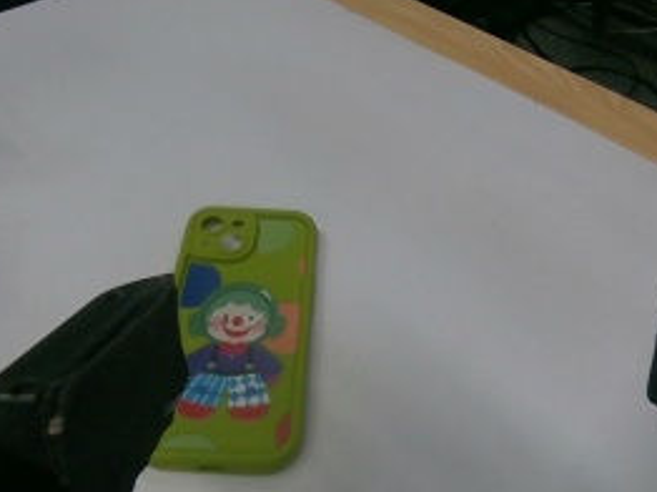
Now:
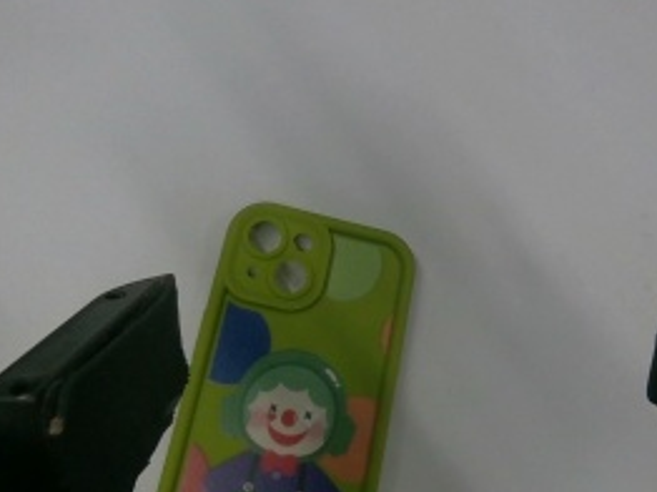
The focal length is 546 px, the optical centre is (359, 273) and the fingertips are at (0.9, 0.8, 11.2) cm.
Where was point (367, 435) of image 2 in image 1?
[296, 324]
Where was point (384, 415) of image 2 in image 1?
[308, 312]
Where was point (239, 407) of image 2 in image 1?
[202, 319]
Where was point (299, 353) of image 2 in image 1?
[241, 283]
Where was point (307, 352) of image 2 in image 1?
[247, 282]
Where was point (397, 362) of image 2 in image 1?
[311, 280]
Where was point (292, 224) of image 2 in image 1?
[230, 216]
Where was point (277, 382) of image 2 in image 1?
[227, 302]
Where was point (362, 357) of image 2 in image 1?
[286, 281]
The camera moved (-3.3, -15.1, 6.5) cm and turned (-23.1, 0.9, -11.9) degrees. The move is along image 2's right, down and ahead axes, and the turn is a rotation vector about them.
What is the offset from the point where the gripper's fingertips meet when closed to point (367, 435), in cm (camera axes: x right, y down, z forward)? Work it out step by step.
Same point in image 1: (296, 324)
Lens distortion: small
With the camera's turn undone = (296, 324) rotated by (23.1, -0.9, 11.9) degrees = (298, 83)
Disparity in y = 83 − 435 = -352 px
Pixels from centre = 83 − 273 = -190 px
Depth = (focal length × move down − pixels from centre × move ahead) ÷ disparity = (546 × (-15.1) − (-190) × 6.5) ÷ (-352) = (-8244.6 − (-1235)) ÷ (-352) = -7009.6 ÷ (-352) = 19.9 cm
Right of the camera = (x − centre x) × depth ÷ focal length = (367 − 359) × 19.9 ÷ 546 = 0.3 cm
Down from the camera = (y − centre y) × depth ÷ focal length = (435 − 273) × 19.9 ÷ 546 = 5.9 cm
Offset = (right, down, depth) − fingertips = (0.3, 5.9, 19.9) − (0.9, 0.8, 11.2) = (-0.6, 5.1, 8.7) cm
Between the fingers? no
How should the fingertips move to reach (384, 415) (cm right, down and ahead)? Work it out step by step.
Same point in image 1: (308, 312)
Lens distortion: small
With the camera's turn undone = (308, 312) rotated by (23.1, -0.9, 11.9) degrees = (313, 73)
Disparity in y = 73 − 415 = -342 px
Pixels from centre = 73 − 273 = -200 px
Depth = (focal length × move down − pixels from centre × move ahead) ÷ disparity = (546 × (-15.1) − (-200) × 6.5) ÷ (-342) = (-8244.6 − (-1300)) ÷ (-342) = -6944.6 ÷ (-342) = 20.3 cm
Right of the camera = (x − centre x) × depth ÷ focal length = (384 − 359) × 20.3 ÷ 546 = 0.9 cm
Down from the camera = (y − centre y) × depth ÷ focal length = (415 − 273) × 20.3 ÷ 546 = 5.3 cm
Offset = (right, down, depth) − fingertips = (0.9, 5.3, 20.3) − (0.9, 0.8, 11.2) = (0.0, 4.5, 9.1) cm
Between the fingers? no
